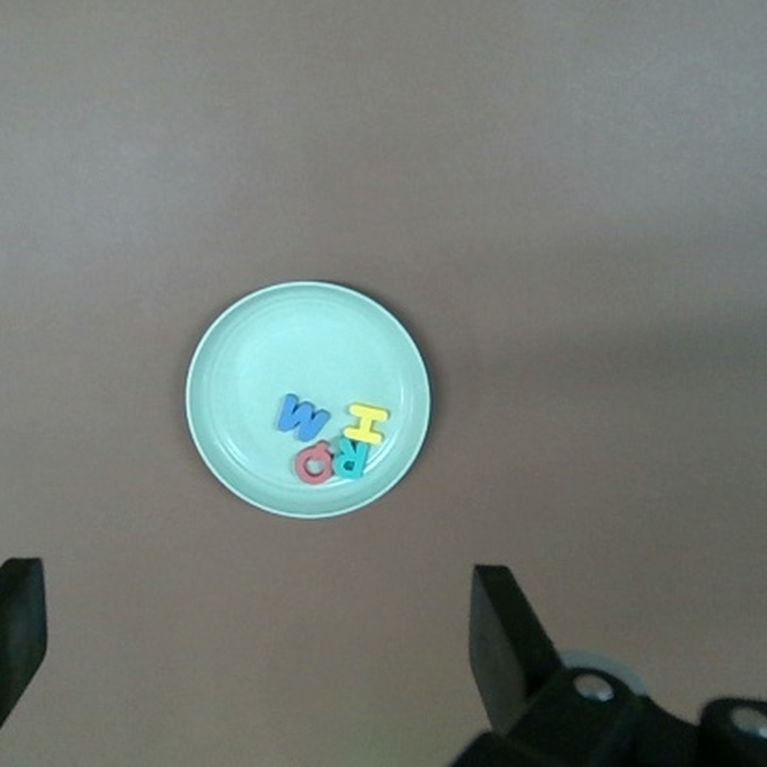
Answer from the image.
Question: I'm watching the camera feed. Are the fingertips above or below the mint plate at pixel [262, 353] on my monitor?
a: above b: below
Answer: b: below

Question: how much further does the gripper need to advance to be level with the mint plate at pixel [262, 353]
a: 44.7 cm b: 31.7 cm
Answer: a: 44.7 cm

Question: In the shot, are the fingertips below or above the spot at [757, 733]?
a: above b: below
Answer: a: above

